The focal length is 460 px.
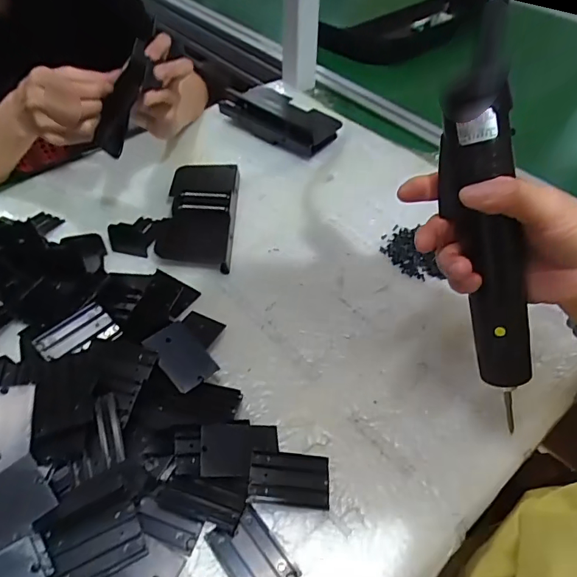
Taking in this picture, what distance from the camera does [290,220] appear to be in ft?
1.649

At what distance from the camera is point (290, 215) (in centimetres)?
50.7

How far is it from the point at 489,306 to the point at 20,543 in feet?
1.063

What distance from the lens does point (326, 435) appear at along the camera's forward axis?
1.130ft

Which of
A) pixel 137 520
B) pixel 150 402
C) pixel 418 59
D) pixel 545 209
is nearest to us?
pixel 545 209

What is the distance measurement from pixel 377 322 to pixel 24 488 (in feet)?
0.954

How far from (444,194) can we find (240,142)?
1.267ft

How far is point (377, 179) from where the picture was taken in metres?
0.555

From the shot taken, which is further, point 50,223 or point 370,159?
point 370,159

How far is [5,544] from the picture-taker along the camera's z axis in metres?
0.263

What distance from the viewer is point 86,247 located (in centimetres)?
44.8

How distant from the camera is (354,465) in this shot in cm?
33.0

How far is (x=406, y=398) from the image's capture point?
1.207ft

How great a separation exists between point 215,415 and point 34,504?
12.1cm

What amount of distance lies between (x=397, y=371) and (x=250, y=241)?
0.210 m

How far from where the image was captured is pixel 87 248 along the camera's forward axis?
449 mm

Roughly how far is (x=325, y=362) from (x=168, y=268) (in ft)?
0.591

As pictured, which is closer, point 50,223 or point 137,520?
point 137,520

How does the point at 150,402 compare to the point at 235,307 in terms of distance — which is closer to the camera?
the point at 150,402

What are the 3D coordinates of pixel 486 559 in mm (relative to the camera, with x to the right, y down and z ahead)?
(143, 197, 334)

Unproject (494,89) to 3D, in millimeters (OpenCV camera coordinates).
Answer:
(449, -434, 1004)

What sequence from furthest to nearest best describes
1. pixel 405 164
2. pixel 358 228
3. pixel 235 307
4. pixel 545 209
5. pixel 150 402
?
pixel 405 164
pixel 358 228
pixel 235 307
pixel 150 402
pixel 545 209

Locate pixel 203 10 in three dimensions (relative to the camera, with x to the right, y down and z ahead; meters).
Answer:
(-0.161, -0.527, 0.871)
